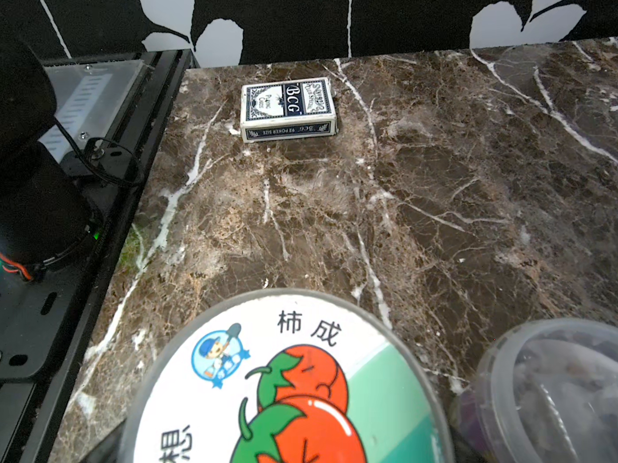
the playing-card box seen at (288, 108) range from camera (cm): 28.2
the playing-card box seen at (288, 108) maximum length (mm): 90
